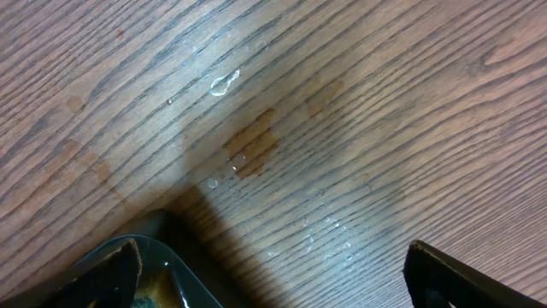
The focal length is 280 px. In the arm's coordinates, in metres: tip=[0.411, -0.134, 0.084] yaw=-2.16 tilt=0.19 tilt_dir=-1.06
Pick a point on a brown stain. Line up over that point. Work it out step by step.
Brown stain: at (252, 146)
Where the gripper would land: (259, 172)
Gap right in the image ≈ -0.004 m
Gap up in the image ≈ 0.017 m
Image right, in the arm's axes = (cos(yaw), sin(yaw)) = (cos(-2.16), sin(-2.16)) = (-0.556, -0.831)
Image up, in the arm's axes = (-sin(yaw), cos(yaw)) = (0.831, -0.556)
Move = gap right × image right + gap up × image up = -0.004 × (-0.556, -0.831) + 0.017 × (0.831, -0.556) = (0.016, -0.006) m
New position = tip + move = (0.411, -0.134) + (0.016, -0.006) = (0.427, -0.140) m
Distance to move = √(0.016² + (-0.006)²) = 0.017 m
Already lined up (within 0.02 m)? 0.017 < 0.02, so yes
